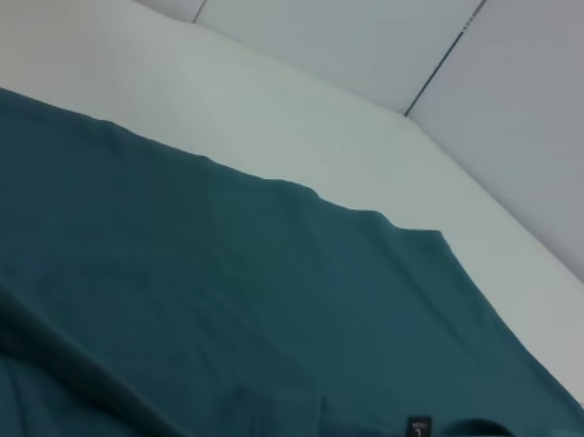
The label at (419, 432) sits 46 centimetres from the camera.
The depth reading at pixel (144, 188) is 54 centimetres.
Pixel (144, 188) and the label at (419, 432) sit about 23 centimetres from each other.
